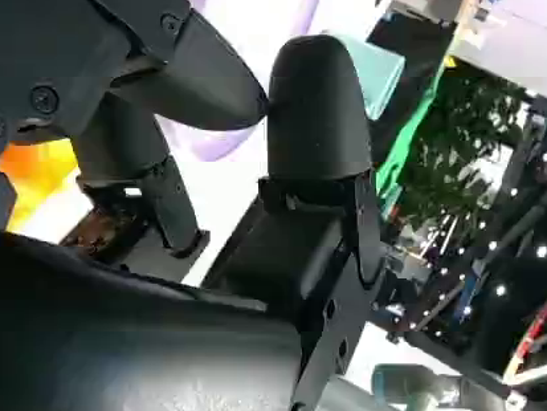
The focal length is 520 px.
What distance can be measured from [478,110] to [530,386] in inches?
126.57

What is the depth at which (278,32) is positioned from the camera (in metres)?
0.421

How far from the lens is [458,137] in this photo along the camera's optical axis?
374.7cm

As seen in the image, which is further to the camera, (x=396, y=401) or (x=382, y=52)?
(x=396, y=401)

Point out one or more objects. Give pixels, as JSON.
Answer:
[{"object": "roll", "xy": [40, 171]}]

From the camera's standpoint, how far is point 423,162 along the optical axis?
403.1cm

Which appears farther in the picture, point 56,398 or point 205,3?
point 205,3

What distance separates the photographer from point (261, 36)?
39.9 centimetres

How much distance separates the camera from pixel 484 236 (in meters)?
5.300

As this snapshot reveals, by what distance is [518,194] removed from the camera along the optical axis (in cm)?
508.1

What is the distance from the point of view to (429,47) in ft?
3.922

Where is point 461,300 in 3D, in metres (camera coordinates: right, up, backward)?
(2.064, -1.041, -5.548)

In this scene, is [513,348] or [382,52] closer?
[382,52]

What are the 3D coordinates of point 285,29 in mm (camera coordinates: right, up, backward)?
(10, 144, -427)

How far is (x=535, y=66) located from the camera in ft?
7.977

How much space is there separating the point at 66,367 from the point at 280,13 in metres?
0.389

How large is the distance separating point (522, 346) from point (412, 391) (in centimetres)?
450.3

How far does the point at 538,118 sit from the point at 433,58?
4.266 metres
